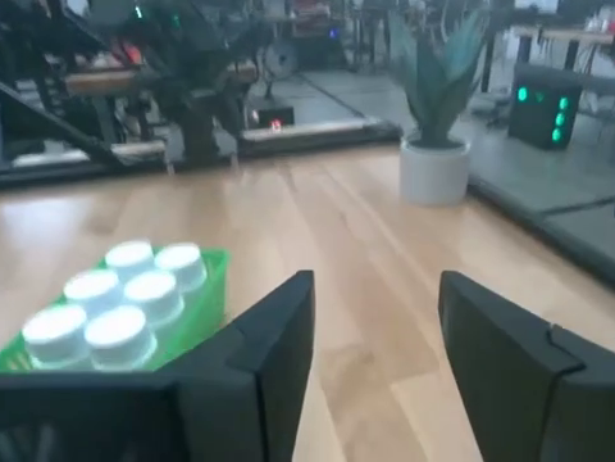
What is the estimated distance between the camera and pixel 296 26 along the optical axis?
16.272 feet

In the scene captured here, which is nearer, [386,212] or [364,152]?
[386,212]

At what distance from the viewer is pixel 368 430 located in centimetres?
27.0

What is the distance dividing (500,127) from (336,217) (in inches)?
152.98

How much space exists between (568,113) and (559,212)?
1208mm

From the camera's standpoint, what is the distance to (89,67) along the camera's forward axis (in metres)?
2.060

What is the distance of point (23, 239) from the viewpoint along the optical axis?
54.2cm

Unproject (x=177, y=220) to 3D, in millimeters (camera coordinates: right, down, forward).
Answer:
(-172, -15, 566)

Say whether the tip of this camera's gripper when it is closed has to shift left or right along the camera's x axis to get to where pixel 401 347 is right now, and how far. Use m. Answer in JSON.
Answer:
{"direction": "right", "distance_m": 0.059}

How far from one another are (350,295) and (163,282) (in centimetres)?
17.5

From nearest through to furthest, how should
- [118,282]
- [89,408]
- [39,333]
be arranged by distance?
[89,408], [39,333], [118,282]

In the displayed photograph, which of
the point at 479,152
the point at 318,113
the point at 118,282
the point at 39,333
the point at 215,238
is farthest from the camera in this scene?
the point at 318,113

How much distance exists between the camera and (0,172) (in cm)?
72.1

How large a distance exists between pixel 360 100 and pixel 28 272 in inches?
178.55

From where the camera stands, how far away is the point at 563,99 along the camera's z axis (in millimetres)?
3057

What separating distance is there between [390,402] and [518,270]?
21.8 centimetres

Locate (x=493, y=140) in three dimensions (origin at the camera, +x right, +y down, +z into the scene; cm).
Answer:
(166.1, -80.4, 358.2)

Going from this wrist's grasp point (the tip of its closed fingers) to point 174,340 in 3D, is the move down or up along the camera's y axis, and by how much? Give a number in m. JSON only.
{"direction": "down", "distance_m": 0.054}

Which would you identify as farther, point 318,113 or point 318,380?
point 318,113

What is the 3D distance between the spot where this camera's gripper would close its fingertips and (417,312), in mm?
280

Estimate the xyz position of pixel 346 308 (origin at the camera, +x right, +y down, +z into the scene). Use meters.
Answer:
(0.037, 0.071, 0.381)

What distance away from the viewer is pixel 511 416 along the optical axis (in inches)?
2.60

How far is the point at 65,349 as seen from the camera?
9.59 inches

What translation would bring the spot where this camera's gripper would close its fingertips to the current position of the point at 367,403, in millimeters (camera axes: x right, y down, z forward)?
(24, 103, 181)

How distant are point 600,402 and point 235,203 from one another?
1.887 ft

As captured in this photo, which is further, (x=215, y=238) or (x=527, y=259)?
(x=215, y=238)

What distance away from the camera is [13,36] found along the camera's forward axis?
1.957m
